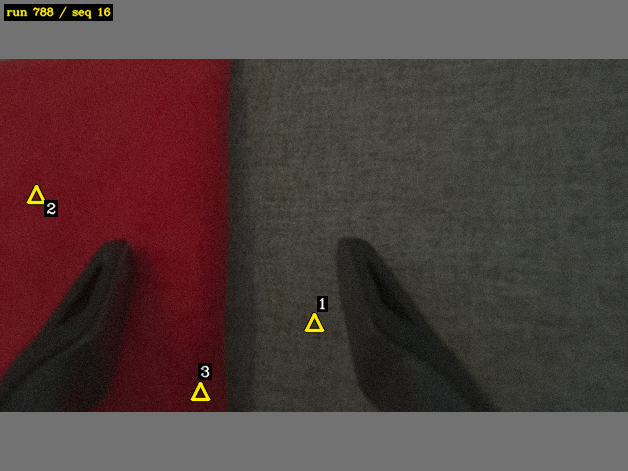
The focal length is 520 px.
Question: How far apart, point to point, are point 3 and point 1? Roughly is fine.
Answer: Around 3 centimeters.

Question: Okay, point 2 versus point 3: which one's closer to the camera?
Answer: Point 3 is closer.

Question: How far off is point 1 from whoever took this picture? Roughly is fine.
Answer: I'd say 11 centimeters.

